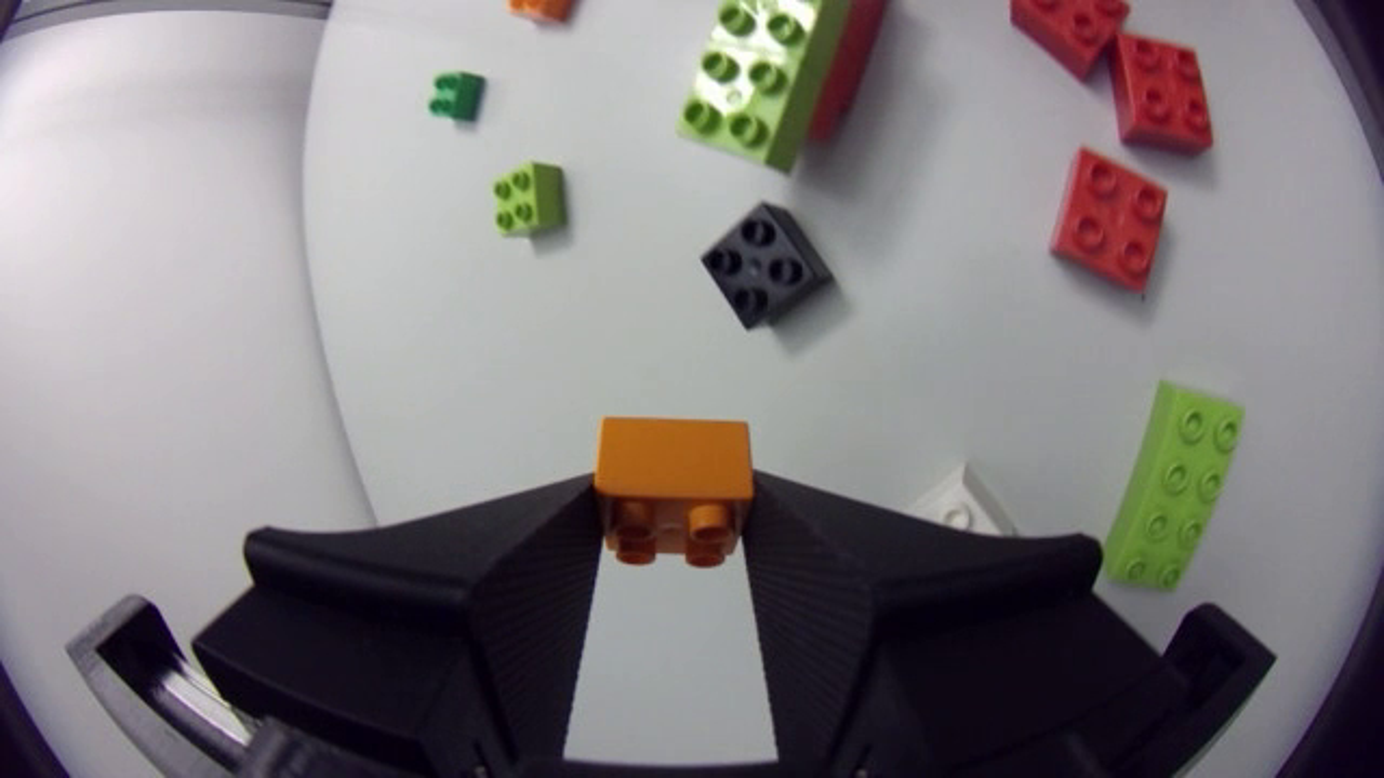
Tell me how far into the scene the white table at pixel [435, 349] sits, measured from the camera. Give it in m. 0.331 meters
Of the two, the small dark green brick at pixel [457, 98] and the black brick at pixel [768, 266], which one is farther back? The small dark green brick
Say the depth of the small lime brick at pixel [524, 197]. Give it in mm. 222 millimeters
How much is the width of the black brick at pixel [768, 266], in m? 0.034 meters
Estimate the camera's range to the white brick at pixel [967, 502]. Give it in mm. 125 millimeters
